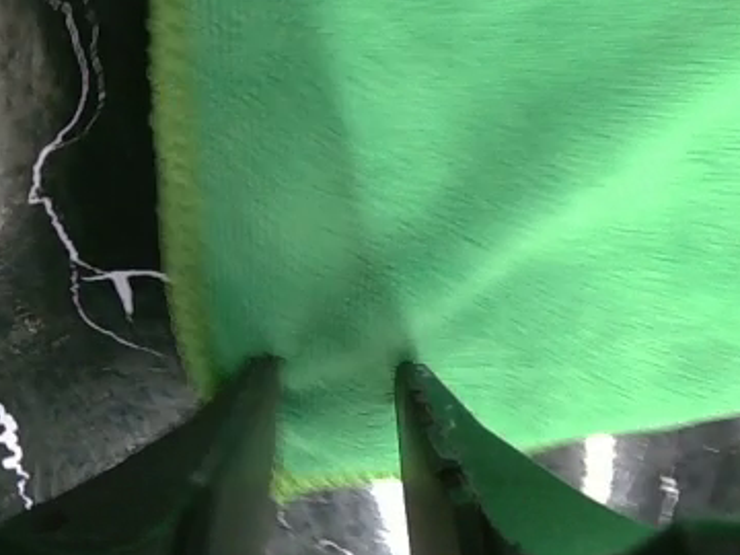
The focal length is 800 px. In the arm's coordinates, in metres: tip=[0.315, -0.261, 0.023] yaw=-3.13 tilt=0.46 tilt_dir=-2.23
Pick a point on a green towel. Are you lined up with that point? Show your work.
Green towel: at (568, 89)
Going straight down, the gripper lands at: (328, 373)
Gap right in the picture ~ 0.040 m
Gap up in the picture ~ 0.054 m
Picture right, in the arm's axes = (cos(yaw), sin(yaw)) = (cos(-3.13), sin(-3.13)) = (-1.000, -0.012)
Picture up, in the arm's axes = (-sin(yaw), cos(yaw)) = (0.012, -1.000)
Move = gap right * picture right + gap up * picture up = 0.040 * (-1.000, -0.012) + 0.054 * (0.012, -1.000) = (-0.039, -0.054) m
Target = tip + move = (0.315, -0.261) + (-0.039, -0.054) = (0.276, -0.315) m
Length of the move = sqrt((-0.039)**2 + (-0.054)**2) = 0.067 m
Lined up (within 0.02 m)? 0.067 >= 0.02, so no
